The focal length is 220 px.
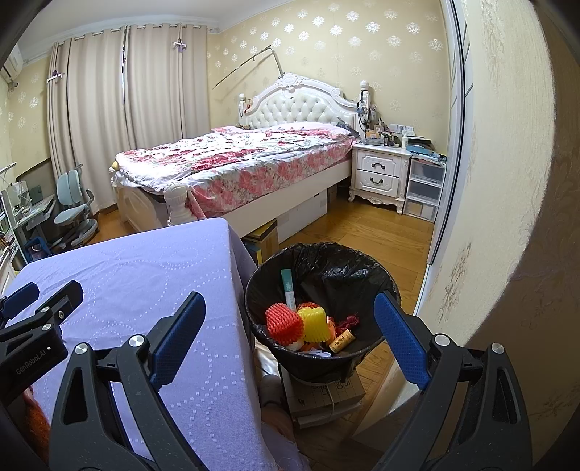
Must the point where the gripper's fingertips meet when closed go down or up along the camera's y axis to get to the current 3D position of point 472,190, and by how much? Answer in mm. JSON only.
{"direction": "up", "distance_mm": 117}

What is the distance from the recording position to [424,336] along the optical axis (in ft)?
0.231

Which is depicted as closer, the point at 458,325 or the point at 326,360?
the point at 458,325

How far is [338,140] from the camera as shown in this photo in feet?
5.603

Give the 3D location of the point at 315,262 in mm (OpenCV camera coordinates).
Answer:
(55, 62, 482)

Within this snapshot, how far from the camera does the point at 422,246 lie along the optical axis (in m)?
1.422

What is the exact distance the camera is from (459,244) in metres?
0.335

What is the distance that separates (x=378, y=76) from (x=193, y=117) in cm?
264.2

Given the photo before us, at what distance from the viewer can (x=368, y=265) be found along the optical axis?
436mm

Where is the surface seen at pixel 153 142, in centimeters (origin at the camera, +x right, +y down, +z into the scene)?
(-190.9, -127.2, 250.8)

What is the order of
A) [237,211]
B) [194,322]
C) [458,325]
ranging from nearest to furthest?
[194,322] < [458,325] < [237,211]

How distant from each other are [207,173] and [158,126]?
2489mm

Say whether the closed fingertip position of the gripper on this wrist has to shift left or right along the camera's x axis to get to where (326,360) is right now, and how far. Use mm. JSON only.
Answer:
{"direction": "right", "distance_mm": 46}

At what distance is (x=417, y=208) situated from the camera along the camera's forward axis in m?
1.757

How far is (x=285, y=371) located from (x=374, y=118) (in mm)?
2286

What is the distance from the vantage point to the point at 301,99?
7.472 ft

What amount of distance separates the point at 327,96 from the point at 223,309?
8.214 ft

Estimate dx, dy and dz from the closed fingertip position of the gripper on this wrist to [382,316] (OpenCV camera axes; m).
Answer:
(0.044, 0.004, -0.030)

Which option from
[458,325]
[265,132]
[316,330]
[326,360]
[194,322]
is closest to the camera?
[194,322]

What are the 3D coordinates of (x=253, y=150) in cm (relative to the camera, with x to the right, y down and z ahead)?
(-20.6, -46.8, 118.7)

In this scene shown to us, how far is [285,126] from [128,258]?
2.100 m

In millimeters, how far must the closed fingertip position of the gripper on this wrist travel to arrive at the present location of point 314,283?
363

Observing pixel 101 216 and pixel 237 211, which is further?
pixel 101 216

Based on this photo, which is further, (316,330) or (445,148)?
(445,148)

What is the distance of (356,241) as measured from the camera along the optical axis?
1524 mm

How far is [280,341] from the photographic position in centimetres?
33.7

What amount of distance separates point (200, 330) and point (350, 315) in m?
0.307
